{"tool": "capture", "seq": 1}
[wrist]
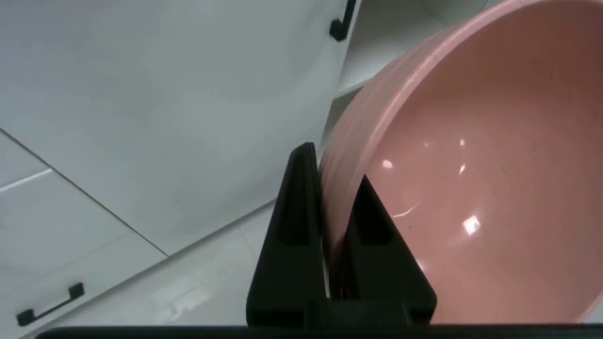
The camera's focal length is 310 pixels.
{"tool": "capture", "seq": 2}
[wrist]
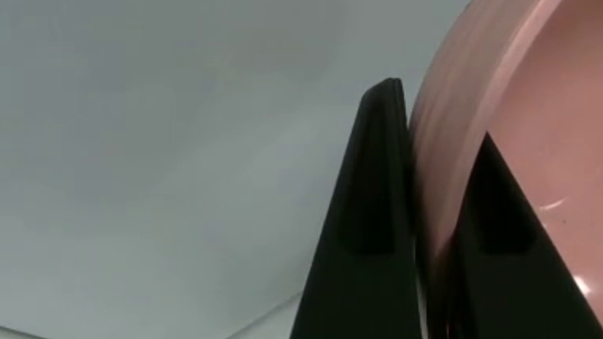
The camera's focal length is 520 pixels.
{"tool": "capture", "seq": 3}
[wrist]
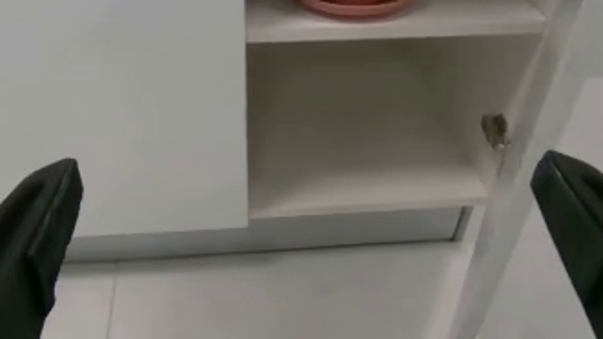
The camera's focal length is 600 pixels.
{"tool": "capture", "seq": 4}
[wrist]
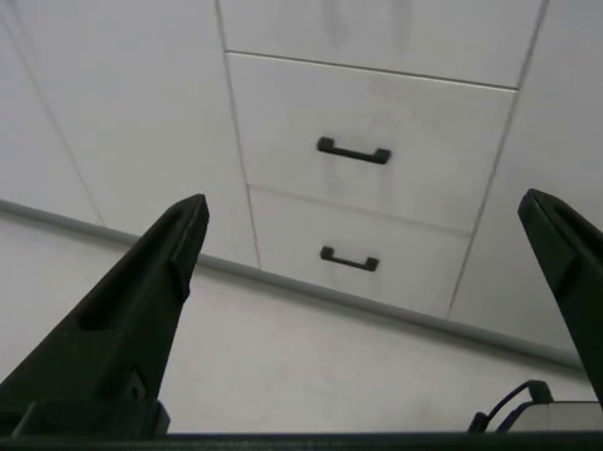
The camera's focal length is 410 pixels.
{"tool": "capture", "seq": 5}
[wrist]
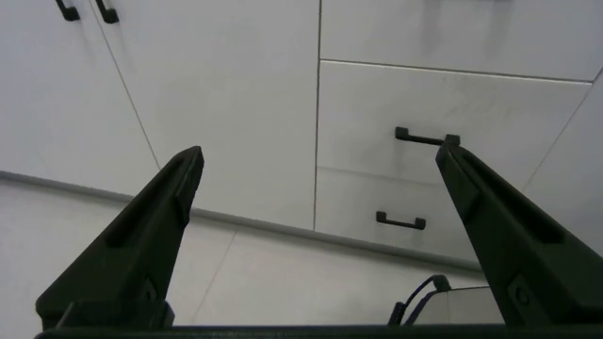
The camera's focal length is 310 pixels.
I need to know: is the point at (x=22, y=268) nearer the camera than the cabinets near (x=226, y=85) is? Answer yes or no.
No
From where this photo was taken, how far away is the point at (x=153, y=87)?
Roughly 57.8cm
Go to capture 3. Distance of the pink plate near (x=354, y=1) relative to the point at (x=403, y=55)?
Roughly 45.1cm
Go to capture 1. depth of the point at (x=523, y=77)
Roughly 13.5cm
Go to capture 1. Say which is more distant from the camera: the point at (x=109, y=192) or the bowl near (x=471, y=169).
The point at (x=109, y=192)
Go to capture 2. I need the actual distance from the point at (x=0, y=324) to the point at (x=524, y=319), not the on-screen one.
Roughly 26.5cm
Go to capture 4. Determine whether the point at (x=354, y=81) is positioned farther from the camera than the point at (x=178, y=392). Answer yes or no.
No
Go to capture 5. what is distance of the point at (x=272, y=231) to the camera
Roughly 83.4cm
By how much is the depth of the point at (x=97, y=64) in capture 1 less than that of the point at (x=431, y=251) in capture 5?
44.0cm
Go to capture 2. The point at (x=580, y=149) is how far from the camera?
Roughly 14.9cm
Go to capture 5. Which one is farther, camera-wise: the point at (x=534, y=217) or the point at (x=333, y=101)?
The point at (x=333, y=101)
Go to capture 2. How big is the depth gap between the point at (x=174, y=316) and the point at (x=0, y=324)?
Roughly 11.3cm
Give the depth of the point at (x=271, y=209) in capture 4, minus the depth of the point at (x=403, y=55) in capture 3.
-46.2cm
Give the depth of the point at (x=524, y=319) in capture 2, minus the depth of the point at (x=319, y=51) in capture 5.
-40.0cm
